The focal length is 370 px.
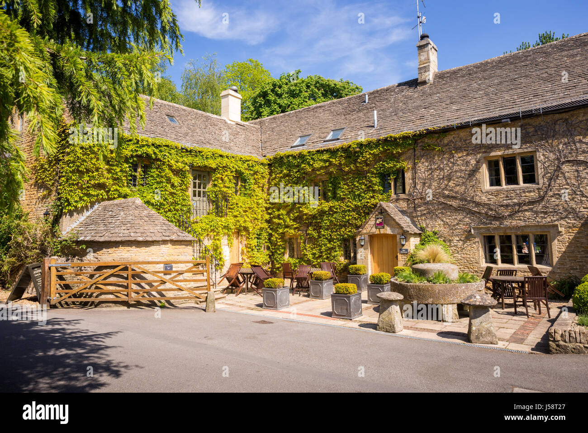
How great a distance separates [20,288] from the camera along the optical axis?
1219 centimetres

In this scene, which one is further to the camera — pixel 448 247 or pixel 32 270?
pixel 448 247

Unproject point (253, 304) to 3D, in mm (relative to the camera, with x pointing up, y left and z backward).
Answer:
(-2963, 1379, -12438)

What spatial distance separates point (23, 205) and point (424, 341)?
1610cm

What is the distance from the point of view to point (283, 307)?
456 inches

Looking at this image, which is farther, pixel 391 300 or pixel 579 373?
pixel 391 300

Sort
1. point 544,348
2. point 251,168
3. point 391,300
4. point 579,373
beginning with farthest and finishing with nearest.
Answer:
point 251,168 → point 391,300 → point 544,348 → point 579,373

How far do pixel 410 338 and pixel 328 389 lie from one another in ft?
11.5

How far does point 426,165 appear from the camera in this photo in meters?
15.3

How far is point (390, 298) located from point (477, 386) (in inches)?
128

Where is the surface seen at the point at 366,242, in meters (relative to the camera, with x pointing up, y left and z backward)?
(-1.12, -3.06, -15.57)

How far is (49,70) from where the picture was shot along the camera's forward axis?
398 cm

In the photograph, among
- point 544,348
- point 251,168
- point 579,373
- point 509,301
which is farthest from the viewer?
point 251,168

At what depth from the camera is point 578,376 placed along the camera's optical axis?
17.2 ft

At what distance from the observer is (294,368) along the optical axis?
5.80 meters

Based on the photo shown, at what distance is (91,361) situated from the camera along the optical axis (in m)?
6.05

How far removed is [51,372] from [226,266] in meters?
12.1

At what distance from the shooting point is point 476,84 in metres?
15.9

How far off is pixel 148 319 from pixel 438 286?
296 inches

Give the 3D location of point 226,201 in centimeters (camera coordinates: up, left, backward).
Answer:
(71, 328, -1791)

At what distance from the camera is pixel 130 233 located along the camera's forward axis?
12.1 m

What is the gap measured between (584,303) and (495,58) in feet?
42.7

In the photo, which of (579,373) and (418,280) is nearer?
(579,373)
